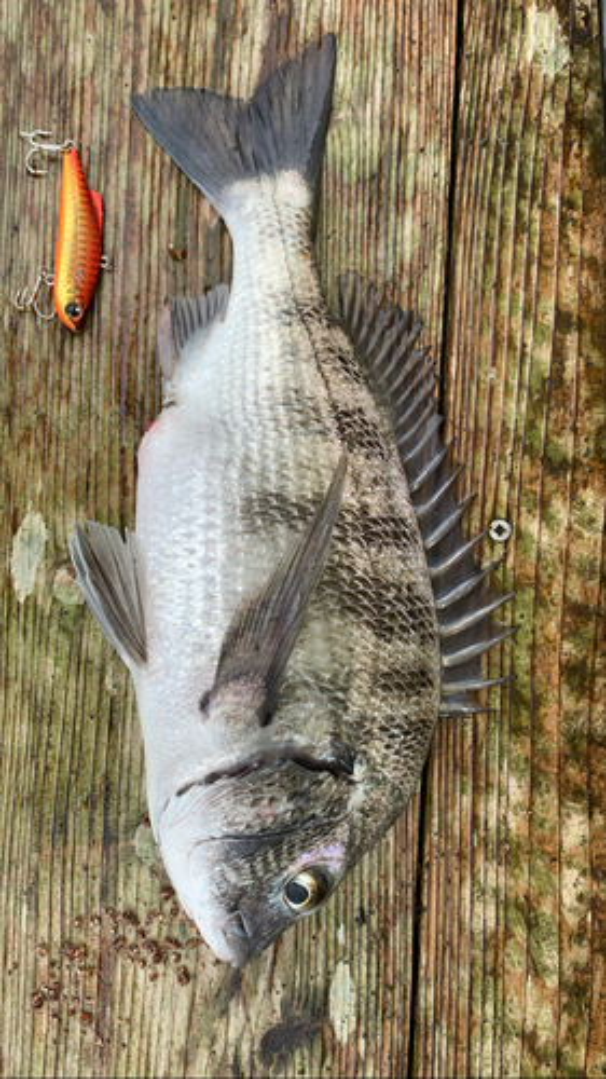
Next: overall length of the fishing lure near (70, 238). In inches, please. about 2.8 inches
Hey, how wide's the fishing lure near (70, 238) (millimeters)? about 17 millimeters
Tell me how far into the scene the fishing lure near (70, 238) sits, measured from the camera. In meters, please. about 0.324 meters
